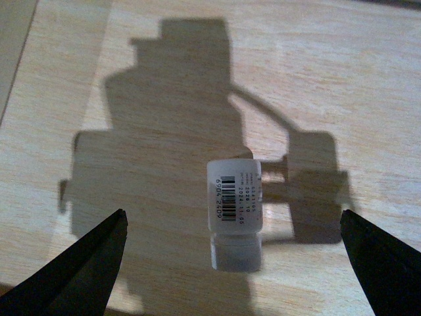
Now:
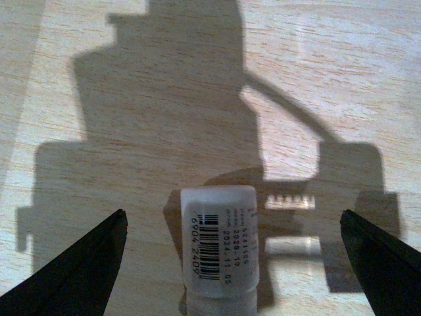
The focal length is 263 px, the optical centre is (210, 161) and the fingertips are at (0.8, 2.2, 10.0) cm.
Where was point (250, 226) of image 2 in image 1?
[257, 186]
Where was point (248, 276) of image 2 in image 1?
[255, 220]
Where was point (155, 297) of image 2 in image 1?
[185, 247]
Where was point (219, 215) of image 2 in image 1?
[235, 176]
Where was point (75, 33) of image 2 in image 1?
[127, 52]
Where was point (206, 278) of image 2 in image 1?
[226, 220]
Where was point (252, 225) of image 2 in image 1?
[258, 185]
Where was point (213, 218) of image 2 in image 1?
[231, 178]
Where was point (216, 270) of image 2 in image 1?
[233, 214]
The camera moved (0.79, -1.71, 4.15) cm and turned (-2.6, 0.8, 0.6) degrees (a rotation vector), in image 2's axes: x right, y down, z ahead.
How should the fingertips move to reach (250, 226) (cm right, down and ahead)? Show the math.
Same point in image 1: (257, 186)
Lens distortion: small
Without the rotation = (257, 186) rotated by (2.6, -0.8, -0.6) degrees = (253, 173)
Shift in y = 173 − 226 = -53 px
Pixels from centre = 173 − 161 = 12 px
Depth = (focal length × move down − pixels from centre × move ahead) ÷ shift = (263 × (-1.71) − 12 × 4.15) ÷ (-53) = (-449.73 − 49.8) ÷ (-53) = -499.53 ÷ (-53) = 9.4 cm
Right of the camera = (x − centre x) × depth ÷ focal length = (250 − 210) × 9.4 ÷ 263 = 1.4 cm
Down from the camera = (y − centre y) × depth ÷ focal length = (226 − 161) × 9.4 ÷ 263 = 2.3 cm
From the fingertips = (right, down, depth) − fingertips = (1.4, 2.3, 9.4) − (0.8, 2.2, 10.0) = (0.6, 0.1, -0.6) cm
Would closing now pinch that exact spot? yes
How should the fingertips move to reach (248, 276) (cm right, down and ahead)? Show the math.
Same point in image 1: (255, 220)
Lens distortion: small
Without the rotation = (255, 220) rotated by (2.6, -0.8, -0.6) degrees = (251, 207)
Shift in y = 207 − 276 = -69 px
Pixels from centre = 207 − 161 = 46 px
Depth = (focal length × move down − pixels from centre × move ahead) ÷ shift = (263 × (-1.71) − 46 × 4.15) ÷ (-69) = (-449.73 − 190.9) ÷ (-69) = -640.63 ÷ (-69) = 9.3 cm
Right of the camera = (x − centre x) × depth ÷ focal length = (248 − 210) × 9.3 ÷ 263 = 1.3 cm
Down from the camera = (y − centre y) × depth ÷ focal length = (276 − 161) × 9.3 ÷ 263 = 4.1 cm
From the fingertips = (right, down, depth) − fingertips = (1.3, 4.1, 9.3) − (0.8, 2.2, 10.0) = (0.5, 1.9, -0.7) cm
Would closing now pinch that exact spot? maybe
